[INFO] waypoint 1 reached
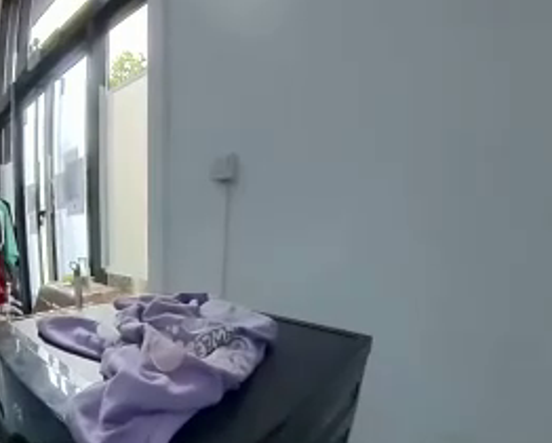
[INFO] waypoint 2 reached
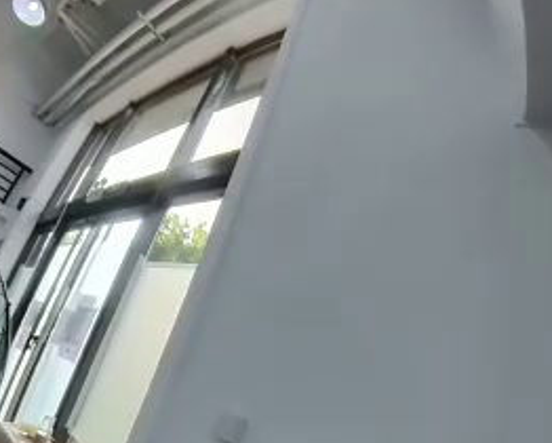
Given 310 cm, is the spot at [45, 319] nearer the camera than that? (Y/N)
Y

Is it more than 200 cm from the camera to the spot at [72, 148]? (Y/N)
Y

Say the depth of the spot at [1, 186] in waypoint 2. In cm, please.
359.6 cm

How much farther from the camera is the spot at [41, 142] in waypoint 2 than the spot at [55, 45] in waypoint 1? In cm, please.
200.0 cm

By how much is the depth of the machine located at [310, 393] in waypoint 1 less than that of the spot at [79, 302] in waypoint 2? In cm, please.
171.7 cm

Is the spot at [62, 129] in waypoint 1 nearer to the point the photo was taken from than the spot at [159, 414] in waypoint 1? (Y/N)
N

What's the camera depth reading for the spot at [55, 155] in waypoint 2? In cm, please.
370.9 cm

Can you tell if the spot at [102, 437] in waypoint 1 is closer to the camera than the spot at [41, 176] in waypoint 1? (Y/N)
Y

